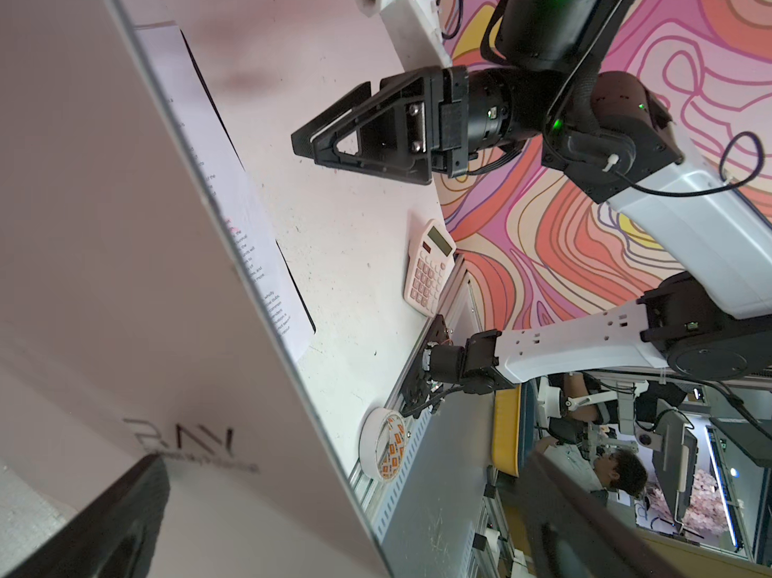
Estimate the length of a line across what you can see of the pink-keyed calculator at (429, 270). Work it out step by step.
True span ≈ 15.9 cm
Opposite edges: (424, 314), (435, 219)
Span in the image = sqrt((435 - 424)^2 + (314 - 219)^2) = 96 px
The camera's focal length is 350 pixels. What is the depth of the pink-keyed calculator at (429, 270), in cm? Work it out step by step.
Depth = focal length * true span / span in the image = 350 * 15.9 / 96 = 58.0 cm
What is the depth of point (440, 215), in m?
0.75
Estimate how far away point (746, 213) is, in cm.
27.7
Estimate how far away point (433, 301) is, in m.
0.65
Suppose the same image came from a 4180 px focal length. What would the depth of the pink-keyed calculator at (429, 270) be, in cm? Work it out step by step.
Depth = focal length * true span / span in the image = 4180 * 15.9 / 96 = 692.3 cm
